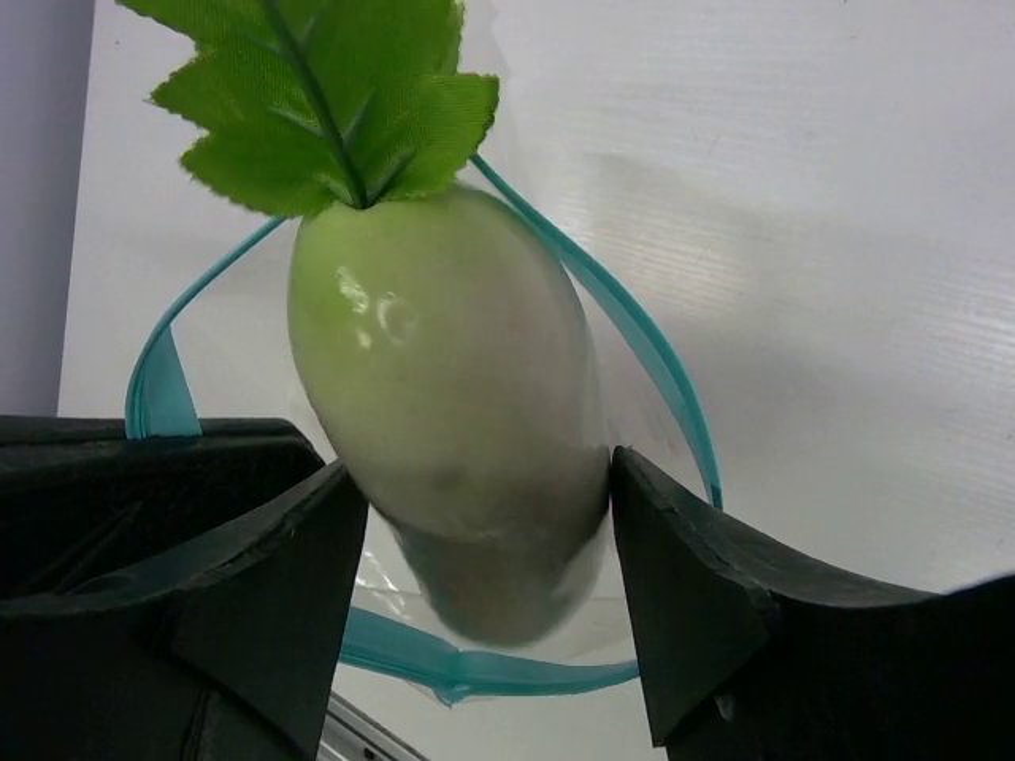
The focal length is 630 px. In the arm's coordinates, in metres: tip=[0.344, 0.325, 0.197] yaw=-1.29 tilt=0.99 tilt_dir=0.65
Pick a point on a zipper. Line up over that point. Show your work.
Zipper: pixel (652, 349)
Where the gripper would land: (488, 466)
Offset right in the image ≈ -0.007 m, after correcting for the viewing angle (in raw pixels, the point is right of the landing spot)
Offset up in the image ≈ 0.038 m
Image right, in the arm's axes = (cos(yaw), sin(yaw)) = (cos(-1.29), sin(-1.29)) = (0.277, -0.961)
Image up, in the arm's axes = (-sin(yaw), cos(yaw)) = (0.961, 0.277)
Move = offset right × image right + offset up × image up = -0.007 × (0.277, -0.961) + 0.038 × (0.961, 0.277) = (0.035, 0.017) m
Target = tip + move = (0.344, 0.325) + (0.035, 0.017) = (0.379, 0.342) m
Distance to move = √(0.035² + 0.017²) = 0.039 m
Lined up before moving (within 0.02 m)? 0.039 ≥ 0.02, so no
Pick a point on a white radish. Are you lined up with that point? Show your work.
White radish: pixel (444, 365)
Where the gripper would land: (488, 466)
Offset right in the image ≈ 0.018 m, after correcting for the viewing angle (in raw pixels, the point is left of the landing spot)
Offset up in the image ≈ 0.022 m
Image right, in the arm's axes = (cos(yaw), sin(yaw)) = (cos(-1.29), sin(-1.29)) = (0.277, -0.961)
Image up, in the arm's axes = (-sin(yaw), cos(yaw)) = (0.961, 0.277)
Move = offset right × image right + offset up × image up = 0.018 × (0.277, -0.961) + 0.022 × (0.961, 0.277) = (0.026, -0.011) m
Target = tip + move = (0.344, 0.325) + (0.026, -0.011) = (0.370, 0.314) m
Distance to move = √(0.026² + (-0.011)²) = 0.028 m
Lined up (within 0.02 m)? 0.028 ≥ 0.02, so no
